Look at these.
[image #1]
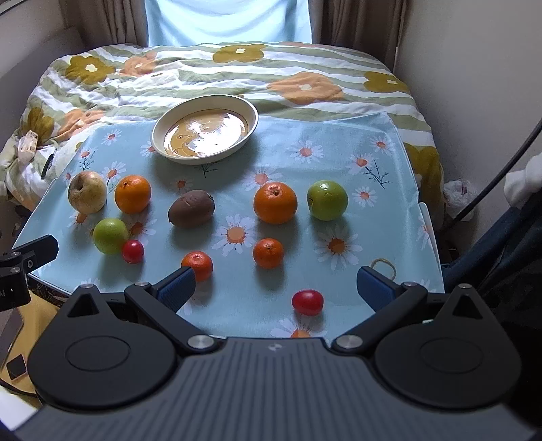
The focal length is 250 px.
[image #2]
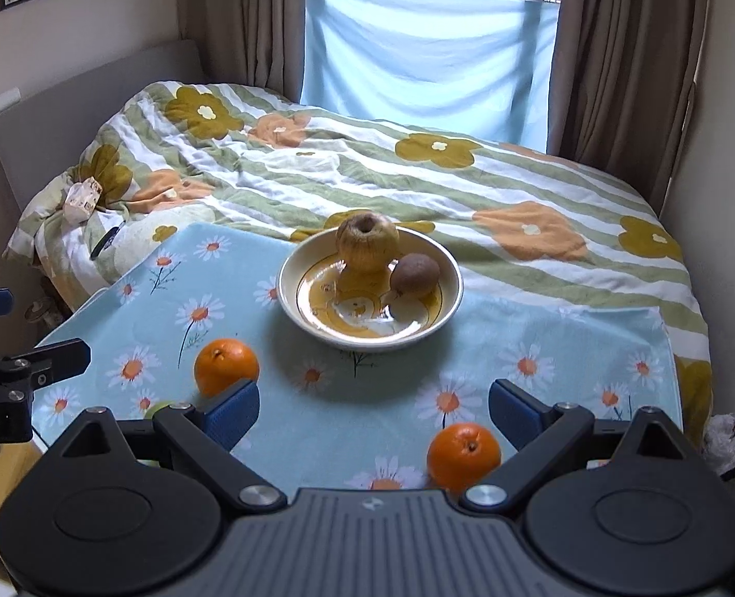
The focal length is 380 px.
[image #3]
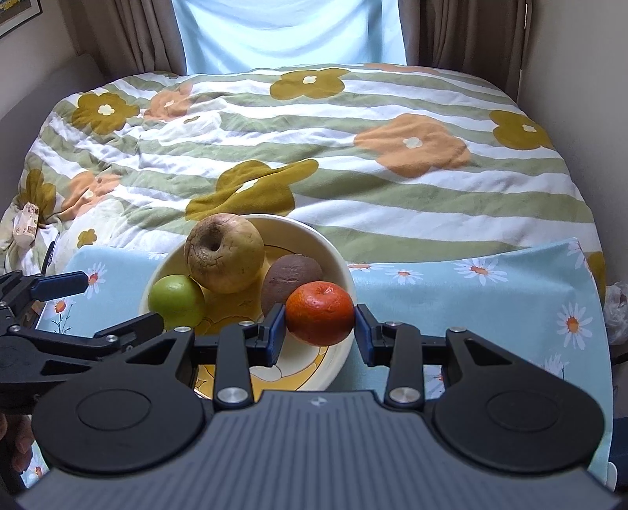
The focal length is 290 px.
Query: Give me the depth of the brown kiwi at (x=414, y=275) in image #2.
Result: Approx. 40.7 cm.
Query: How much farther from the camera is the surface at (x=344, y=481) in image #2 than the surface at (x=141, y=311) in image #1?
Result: 21.4 cm.
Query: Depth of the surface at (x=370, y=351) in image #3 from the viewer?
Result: Approx. 9.7 cm.
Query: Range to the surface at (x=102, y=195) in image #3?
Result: Approx. 71.3 cm.
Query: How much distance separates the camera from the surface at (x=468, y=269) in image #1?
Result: Approx. 33.7 cm.
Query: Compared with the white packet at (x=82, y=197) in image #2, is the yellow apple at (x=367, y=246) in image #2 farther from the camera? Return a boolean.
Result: False
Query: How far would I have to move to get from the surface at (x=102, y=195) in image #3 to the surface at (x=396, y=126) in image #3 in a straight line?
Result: Approx. 88.3 cm.
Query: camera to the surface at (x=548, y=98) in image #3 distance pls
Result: Approx. 73.7 cm.
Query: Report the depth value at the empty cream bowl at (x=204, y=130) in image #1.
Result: Approx. 45.5 cm.
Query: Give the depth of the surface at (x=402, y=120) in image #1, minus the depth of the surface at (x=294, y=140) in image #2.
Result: -50.0 cm.
